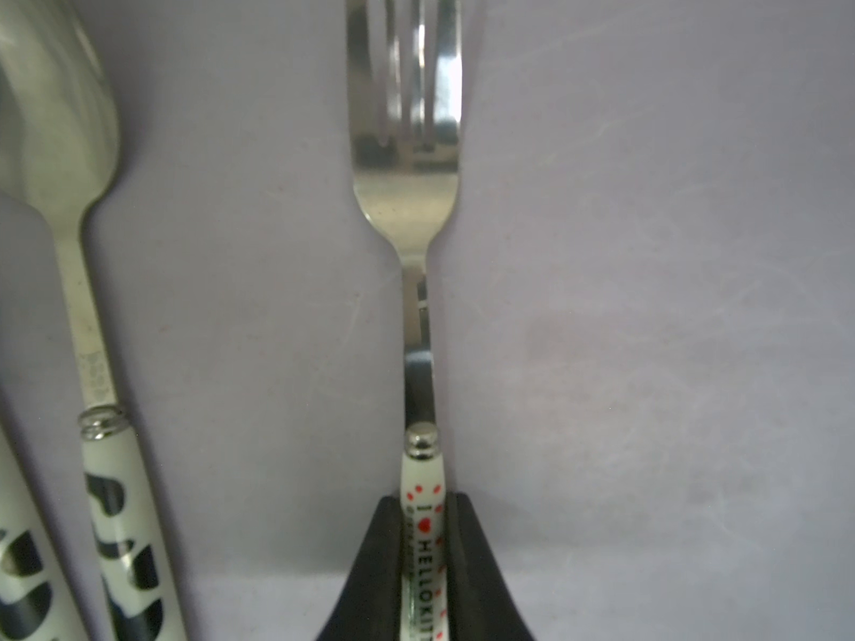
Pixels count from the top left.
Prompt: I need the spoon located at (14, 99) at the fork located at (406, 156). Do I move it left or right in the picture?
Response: Right.

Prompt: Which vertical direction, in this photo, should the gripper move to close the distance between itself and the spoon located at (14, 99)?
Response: Up.

